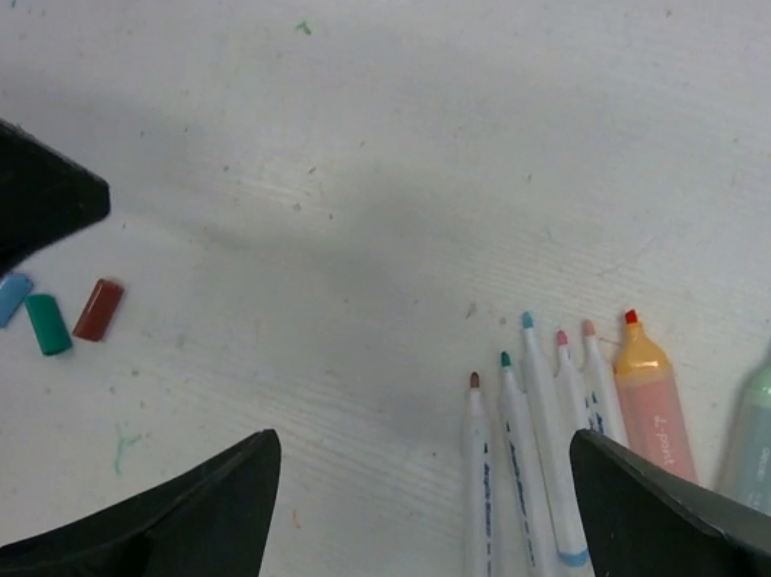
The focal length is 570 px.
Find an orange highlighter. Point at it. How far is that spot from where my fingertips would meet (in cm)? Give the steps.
Where the fingertips would meet: at (424, 420), depth: about 14.9 cm
Orange highlighter: at (650, 415), depth: about 23.8 cm
Ahead = object depth - fingertip depth = 23.8 - 14.9 = 8.9 cm
Right of the fingertips: about 9.4 cm
Down from the fingertips: about 0.9 cm
Distance = sqrt(ahead^2 + right^2 + down^2) = sqrt(8.9^2 + 9.4^2 + 0.9^2) = 13.0 cm
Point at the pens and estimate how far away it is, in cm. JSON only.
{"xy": [534, 459], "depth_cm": 25.0}
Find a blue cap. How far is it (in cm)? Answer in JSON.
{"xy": [5, 300], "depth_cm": 28.7}
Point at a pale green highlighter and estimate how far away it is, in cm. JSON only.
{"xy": [763, 430], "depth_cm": 23.3}
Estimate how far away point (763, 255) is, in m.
0.243
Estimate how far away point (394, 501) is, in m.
0.265
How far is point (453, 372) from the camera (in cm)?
26.2
